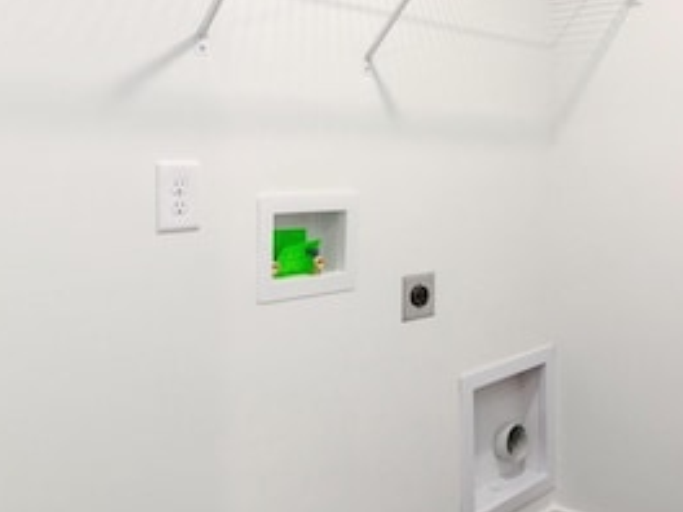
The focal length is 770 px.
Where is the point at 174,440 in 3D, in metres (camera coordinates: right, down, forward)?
(-0.28, 0.32, 1.53)

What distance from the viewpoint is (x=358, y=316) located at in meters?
1.77

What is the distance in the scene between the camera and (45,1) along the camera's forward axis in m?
1.30

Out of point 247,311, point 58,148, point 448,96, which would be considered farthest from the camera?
point 448,96

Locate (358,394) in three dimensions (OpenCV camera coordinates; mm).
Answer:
(54, 301, 1793)

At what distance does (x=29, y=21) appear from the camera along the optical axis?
129 cm

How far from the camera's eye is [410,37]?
1.78 metres

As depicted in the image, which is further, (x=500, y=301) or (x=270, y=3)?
(x=500, y=301)

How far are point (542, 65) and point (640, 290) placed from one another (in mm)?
701

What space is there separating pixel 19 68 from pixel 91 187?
22 centimetres

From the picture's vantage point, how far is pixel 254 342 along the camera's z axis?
5.28 ft

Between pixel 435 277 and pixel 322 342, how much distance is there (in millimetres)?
355

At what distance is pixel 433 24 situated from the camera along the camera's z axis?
5.99 ft

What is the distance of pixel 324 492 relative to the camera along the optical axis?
176 centimetres

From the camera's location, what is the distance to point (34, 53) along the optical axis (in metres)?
1.30

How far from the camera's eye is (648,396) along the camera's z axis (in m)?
2.01

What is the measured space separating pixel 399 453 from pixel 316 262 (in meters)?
0.52

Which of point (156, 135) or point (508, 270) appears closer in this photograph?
point (156, 135)

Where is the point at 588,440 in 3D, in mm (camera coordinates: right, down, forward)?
(713, 527, 2177)

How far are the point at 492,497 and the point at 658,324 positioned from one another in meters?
0.65

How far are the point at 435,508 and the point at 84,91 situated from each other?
1274 millimetres

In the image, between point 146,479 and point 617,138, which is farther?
point 617,138

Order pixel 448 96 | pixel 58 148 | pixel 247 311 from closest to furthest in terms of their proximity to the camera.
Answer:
pixel 58 148, pixel 247 311, pixel 448 96
